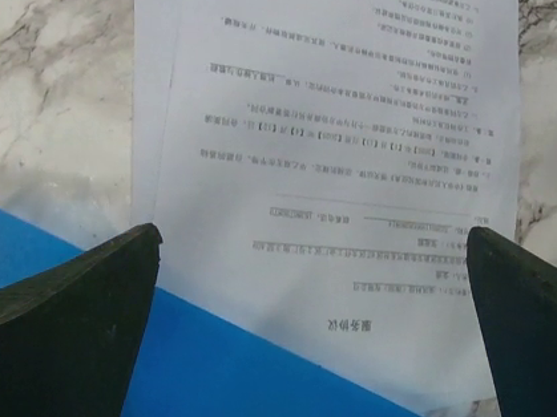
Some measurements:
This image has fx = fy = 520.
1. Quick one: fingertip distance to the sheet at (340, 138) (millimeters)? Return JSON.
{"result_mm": 141}
